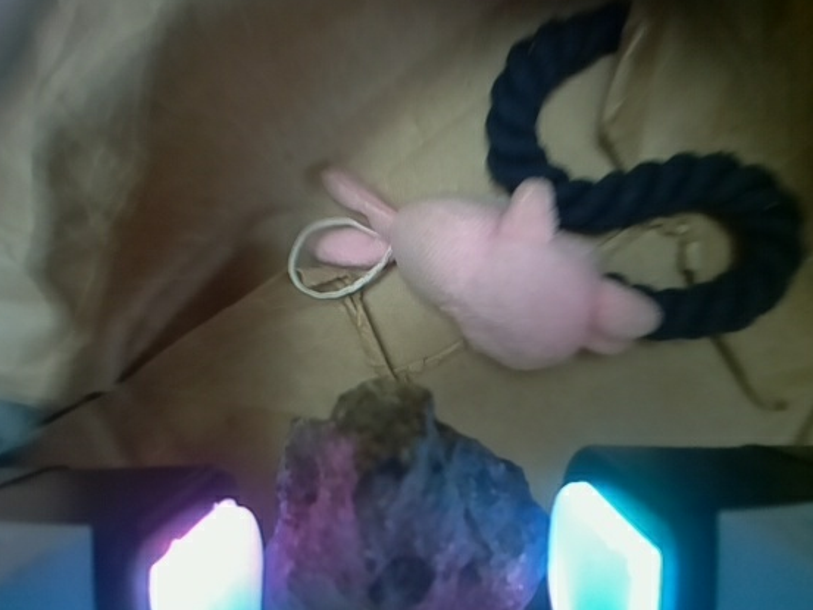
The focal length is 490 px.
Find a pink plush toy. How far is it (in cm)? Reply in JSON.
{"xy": [500, 266], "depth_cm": 12.7}
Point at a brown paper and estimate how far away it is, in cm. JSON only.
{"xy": [153, 188], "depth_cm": 13.6}
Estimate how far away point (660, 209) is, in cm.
14.2
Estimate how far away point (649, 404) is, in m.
0.17
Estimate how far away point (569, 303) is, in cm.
12.5
